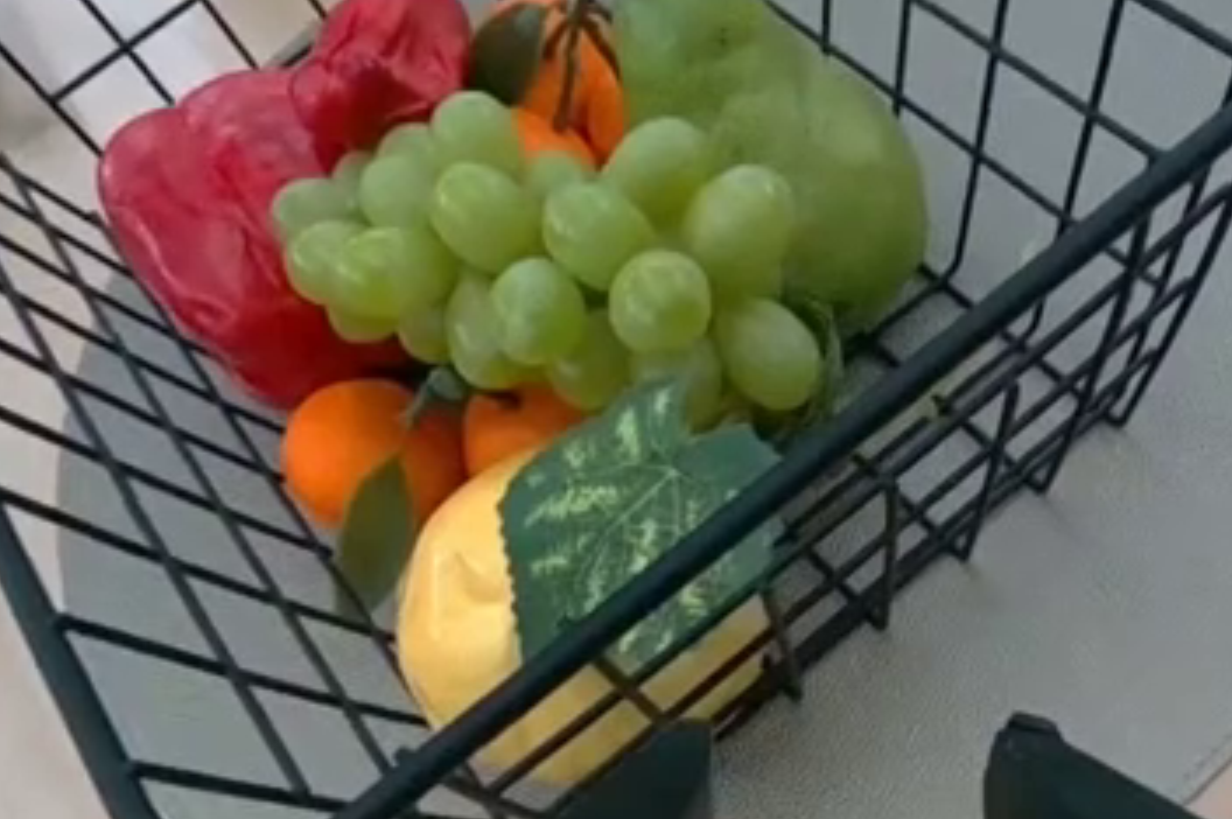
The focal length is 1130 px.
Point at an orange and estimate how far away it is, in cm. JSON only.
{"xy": [348, 432], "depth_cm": 26.1}
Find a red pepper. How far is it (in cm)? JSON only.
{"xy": [197, 162], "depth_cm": 27.2}
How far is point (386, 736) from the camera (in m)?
0.272
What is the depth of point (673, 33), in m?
0.231
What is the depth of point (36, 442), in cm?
34.3
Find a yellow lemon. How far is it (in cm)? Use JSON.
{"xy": [456, 607], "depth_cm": 20.3}
